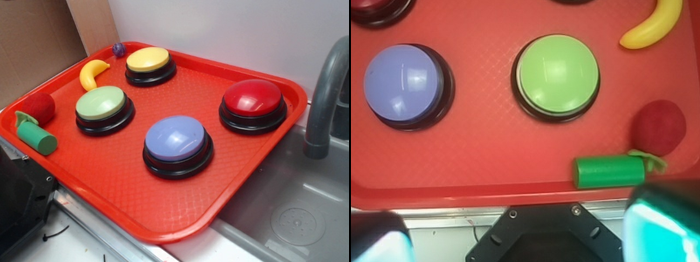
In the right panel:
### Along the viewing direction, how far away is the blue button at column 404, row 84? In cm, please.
I'd say 25.6 cm.

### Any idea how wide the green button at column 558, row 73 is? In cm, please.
About 7.4 cm.

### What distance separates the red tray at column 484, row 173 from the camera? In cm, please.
Around 28.7 cm.

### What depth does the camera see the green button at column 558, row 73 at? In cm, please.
Somewhere near 25.6 cm.

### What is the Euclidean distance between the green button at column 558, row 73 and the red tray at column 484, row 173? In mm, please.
Somewhere around 121 mm.

